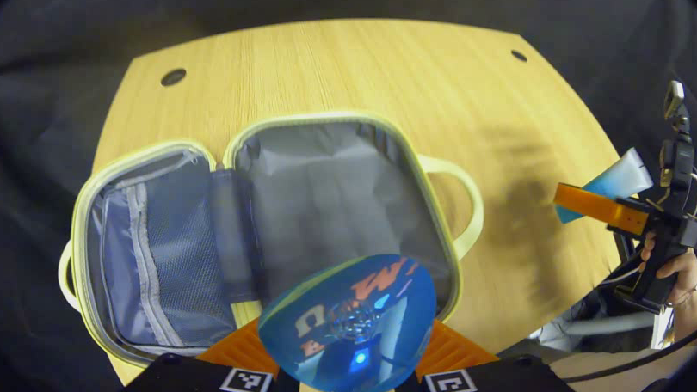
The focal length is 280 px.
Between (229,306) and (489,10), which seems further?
(489,10)

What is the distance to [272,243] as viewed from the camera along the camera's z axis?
12.24 inches

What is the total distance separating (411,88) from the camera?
459 millimetres

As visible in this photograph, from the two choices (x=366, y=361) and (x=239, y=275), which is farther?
(x=239, y=275)

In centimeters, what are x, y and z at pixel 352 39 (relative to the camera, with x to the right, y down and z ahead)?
(0.9, -37.6, 49.8)

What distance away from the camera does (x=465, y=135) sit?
43.1 cm

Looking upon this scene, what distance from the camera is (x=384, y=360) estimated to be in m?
0.080

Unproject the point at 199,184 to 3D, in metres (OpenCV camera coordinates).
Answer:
(-0.168, -0.013, 0.277)

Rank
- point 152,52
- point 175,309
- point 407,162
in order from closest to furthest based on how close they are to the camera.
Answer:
point 175,309
point 407,162
point 152,52

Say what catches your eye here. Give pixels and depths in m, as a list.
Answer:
- blue bottle (348, 324): 0.086 m
- wooden table (348, 68): 0.462 m
- open yellow suitcase (265, 231): 0.315 m

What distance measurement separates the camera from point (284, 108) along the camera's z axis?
0.413m

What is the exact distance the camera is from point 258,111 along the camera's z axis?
40.5 centimetres

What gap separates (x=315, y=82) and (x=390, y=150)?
0.213 meters

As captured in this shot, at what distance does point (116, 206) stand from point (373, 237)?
334mm

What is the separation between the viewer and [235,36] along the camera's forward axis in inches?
18.57

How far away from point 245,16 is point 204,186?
42.3cm

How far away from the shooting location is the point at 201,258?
0.245 meters

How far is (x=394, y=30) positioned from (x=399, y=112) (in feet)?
0.974
